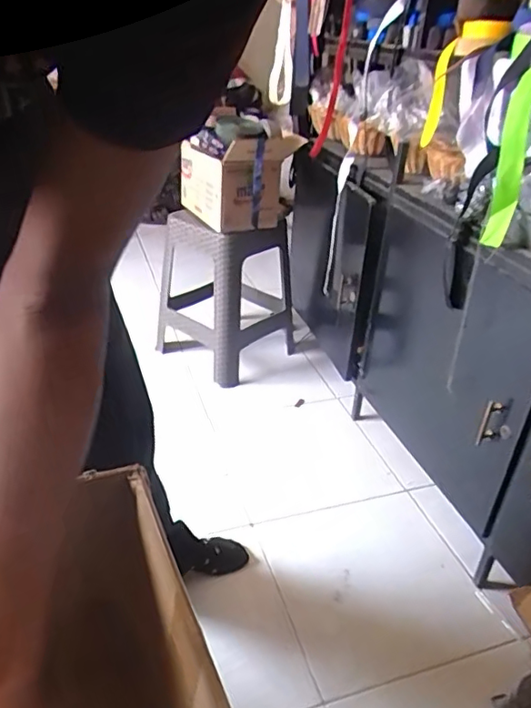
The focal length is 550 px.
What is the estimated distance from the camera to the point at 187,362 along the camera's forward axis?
5.612 feet

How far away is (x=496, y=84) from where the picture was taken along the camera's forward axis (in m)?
0.857

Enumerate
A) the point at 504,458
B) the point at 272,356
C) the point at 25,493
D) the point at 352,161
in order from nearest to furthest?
1. the point at 25,493
2. the point at 504,458
3. the point at 352,161
4. the point at 272,356

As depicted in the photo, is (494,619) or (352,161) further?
(352,161)

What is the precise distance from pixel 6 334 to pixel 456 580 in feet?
3.598

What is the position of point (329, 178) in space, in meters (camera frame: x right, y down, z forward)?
(0.170, -0.464, 1.470)

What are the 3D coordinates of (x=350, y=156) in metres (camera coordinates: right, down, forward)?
(0.210, -0.485, 1.367)

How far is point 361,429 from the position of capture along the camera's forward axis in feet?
5.037

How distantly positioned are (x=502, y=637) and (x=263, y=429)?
2.524 ft

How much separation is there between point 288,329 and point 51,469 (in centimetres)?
155.8

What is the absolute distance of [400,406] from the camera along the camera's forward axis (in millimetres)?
1449

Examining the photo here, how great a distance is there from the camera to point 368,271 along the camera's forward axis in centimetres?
133.3

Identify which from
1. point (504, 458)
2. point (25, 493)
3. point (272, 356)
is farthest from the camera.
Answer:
point (272, 356)

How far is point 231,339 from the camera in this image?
1605 millimetres

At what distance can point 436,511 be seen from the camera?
1260mm

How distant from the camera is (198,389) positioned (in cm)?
165.9

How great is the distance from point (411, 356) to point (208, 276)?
653 millimetres

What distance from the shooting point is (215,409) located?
1.611 meters

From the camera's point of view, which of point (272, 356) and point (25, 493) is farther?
point (272, 356)

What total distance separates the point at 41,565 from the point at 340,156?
1335 mm

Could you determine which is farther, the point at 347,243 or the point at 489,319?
the point at 347,243

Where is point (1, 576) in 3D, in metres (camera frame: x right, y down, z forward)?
(-0.137, 0.115, 0.287)

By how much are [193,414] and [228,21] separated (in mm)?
1363
